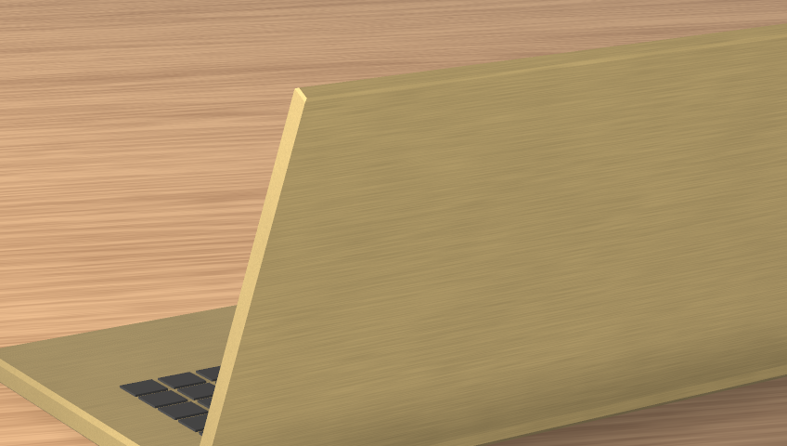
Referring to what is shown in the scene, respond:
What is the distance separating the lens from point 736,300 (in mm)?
1055

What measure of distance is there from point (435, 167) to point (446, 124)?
0.02 m

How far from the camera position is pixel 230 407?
929 millimetres

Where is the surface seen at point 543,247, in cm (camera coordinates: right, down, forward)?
(5.9, 1.0, 96.0)

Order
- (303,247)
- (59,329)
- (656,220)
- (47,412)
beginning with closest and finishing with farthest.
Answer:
(303,247)
(656,220)
(47,412)
(59,329)

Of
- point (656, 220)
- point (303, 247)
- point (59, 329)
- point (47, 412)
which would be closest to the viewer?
point (303, 247)

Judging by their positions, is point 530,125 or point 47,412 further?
point 47,412

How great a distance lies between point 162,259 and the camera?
1.33 m

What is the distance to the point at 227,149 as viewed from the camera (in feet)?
5.27

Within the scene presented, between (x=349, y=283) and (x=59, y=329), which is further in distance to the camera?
(x=59, y=329)

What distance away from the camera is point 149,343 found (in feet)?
3.75

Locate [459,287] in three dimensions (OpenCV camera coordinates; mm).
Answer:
(26, 25, 950)

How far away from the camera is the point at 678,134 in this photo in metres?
0.95

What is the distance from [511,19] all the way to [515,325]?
3.710 ft

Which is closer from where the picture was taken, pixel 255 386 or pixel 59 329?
pixel 255 386

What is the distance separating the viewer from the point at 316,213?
2.882ft

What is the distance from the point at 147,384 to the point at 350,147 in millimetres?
254

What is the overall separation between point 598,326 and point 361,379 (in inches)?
4.53

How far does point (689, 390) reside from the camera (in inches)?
42.66

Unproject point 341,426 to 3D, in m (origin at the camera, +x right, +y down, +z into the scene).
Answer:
(-0.021, 0.082, 0.972)

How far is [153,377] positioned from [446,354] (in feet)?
0.57

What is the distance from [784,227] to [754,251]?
0.053 ft

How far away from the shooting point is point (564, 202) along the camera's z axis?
37.30 inches
